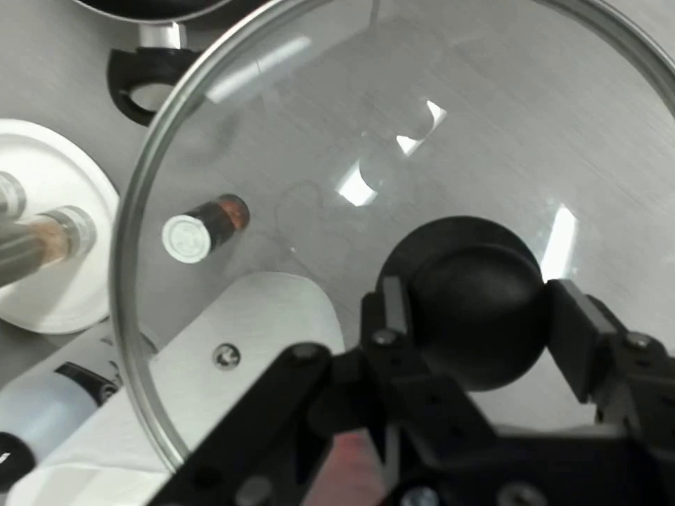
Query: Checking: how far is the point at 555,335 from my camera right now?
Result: 15.5 cm.
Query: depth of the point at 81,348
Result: 51.6 cm.
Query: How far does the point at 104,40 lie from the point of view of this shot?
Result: 50.2 cm.
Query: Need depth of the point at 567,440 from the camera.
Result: 9.2 cm.
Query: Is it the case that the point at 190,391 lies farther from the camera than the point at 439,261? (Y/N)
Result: Y.
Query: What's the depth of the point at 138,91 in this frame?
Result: 39.9 cm.
